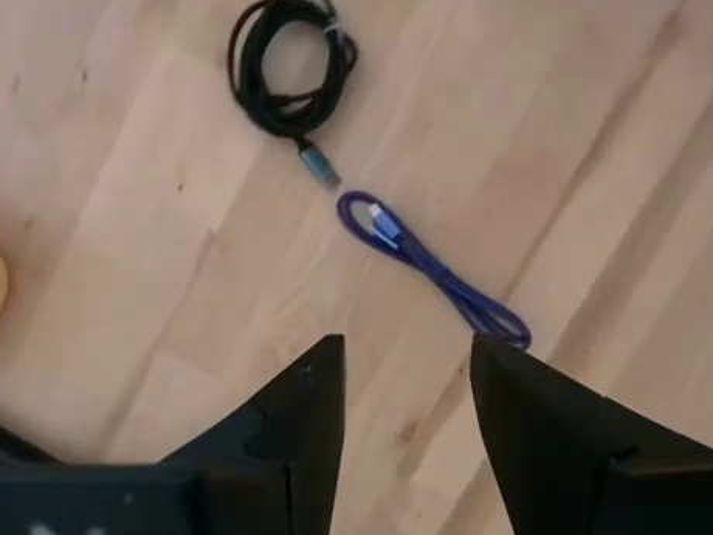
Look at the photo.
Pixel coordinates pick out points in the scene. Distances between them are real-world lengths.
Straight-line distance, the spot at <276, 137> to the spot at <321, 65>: 55 mm.
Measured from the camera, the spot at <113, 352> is 363 mm away.
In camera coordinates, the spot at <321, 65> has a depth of 329 mm.
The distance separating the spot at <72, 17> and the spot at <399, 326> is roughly 306 mm.
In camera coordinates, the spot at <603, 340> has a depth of 328 mm.
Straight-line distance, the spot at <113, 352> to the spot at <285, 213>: 162 mm.
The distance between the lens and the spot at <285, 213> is 341 mm.
